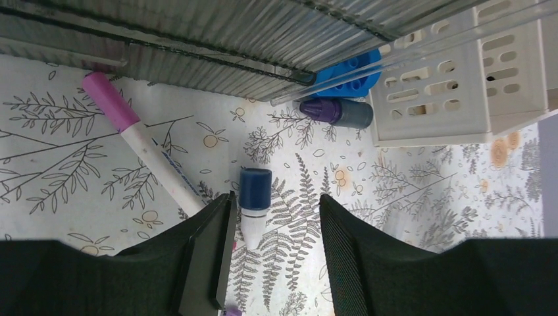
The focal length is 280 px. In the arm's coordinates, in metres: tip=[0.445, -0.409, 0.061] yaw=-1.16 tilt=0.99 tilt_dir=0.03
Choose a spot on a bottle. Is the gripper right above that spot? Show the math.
Bottle: pixel (341, 112)
Where the gripper would land: (256, 192)
Offset right in the image ≈ 0.065 m
Offset up in the image ≈ 0.055 m
Image right, in the arm's axes = (cos(yaw), sin(yaw)) = (cos(-1.16), sin(-1.16)) = (0.399, -0.917)
Image up, in the arm's axes = (-sin(yaw), cos(yaw)) = (0.917, 0.399)
Move = offset right × image right + offset up × image up = 0.065 × (0.399, -0.917) + 0.055 × (0.917, 0.399) = (0.076, -0.038) m
Goal = tip + move = (0.445, -0.409) + (0.076, -0.038) = (0.521, -0.447) m
Distance to move = √(0.076² + (-0.038)²) = 0.085 m
Lined up (within 0.02 m)? 0.085 ≥ 0.02, so no
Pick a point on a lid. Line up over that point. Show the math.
Lid: pixel (254, 200)
Where the gripper would land: (256, 192)
Offset right in the image ≈ -0.001 m
Offset up in the image ≈ -0.005 m
Image right, in the arm's axes = (cos(yaw), sin(yaw)) = (cos(-1.16), sin(-1.16)) = (0.399, -0.917)
Image up, in the arm's axes = (-sin(yaw), cos(yaw)) = (0.917, 0.399)
Move = offset right × image right + offset up × image up = -0.001 × (0.399, -0.917) + (-0.005) × (0.917, 0.399) = (-0.005, -0.001) m
Goal = tip + move = (0.445, -0.409) + (-0.005, -0.001) = (0.440, -0.410) m
Distance to move = √((-0.005)² + (-0.001)²) = 0.005 m
Lined up before moving (within 0.02 m)? 0.005 < 0.02, so yes
